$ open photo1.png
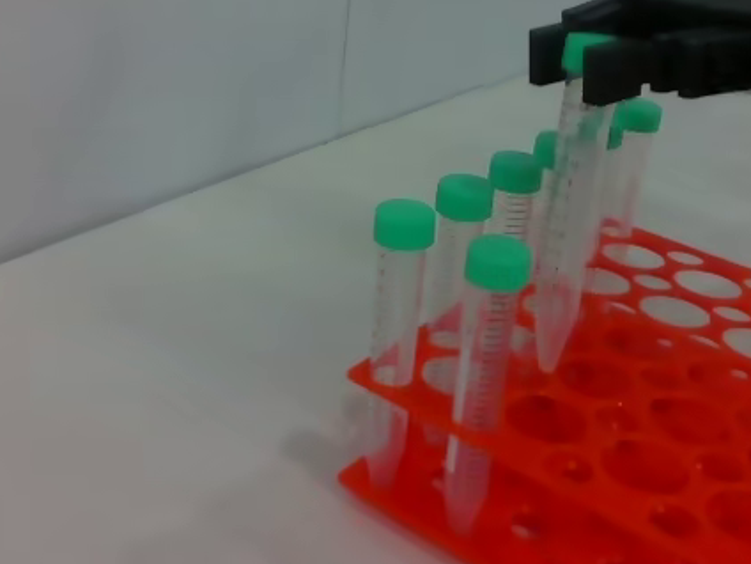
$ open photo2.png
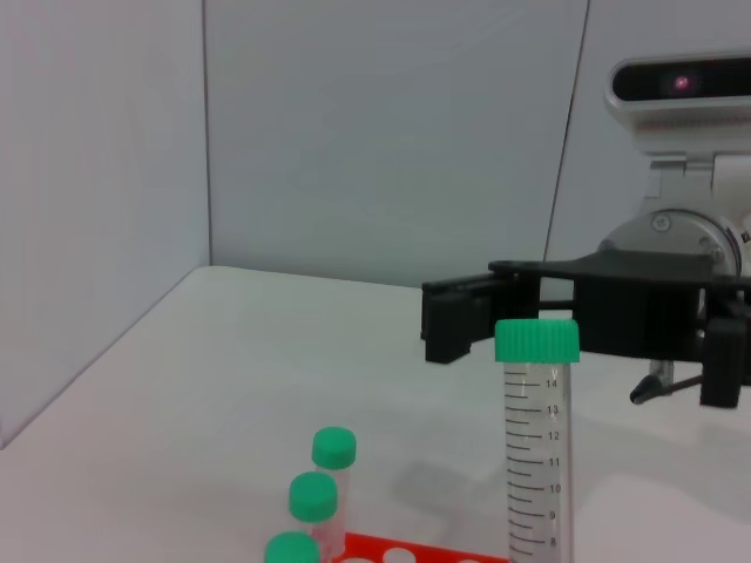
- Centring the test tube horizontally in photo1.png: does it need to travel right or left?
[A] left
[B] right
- A
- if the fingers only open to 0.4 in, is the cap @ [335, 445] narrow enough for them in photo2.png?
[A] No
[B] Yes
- A
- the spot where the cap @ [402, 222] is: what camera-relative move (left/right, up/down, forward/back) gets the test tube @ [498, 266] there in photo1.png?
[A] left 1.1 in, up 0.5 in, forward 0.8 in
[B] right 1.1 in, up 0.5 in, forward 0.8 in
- A
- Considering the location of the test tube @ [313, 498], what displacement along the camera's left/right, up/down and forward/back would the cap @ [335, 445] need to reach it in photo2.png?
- left 0.3 in, down 0.6 in, back 1.4 in
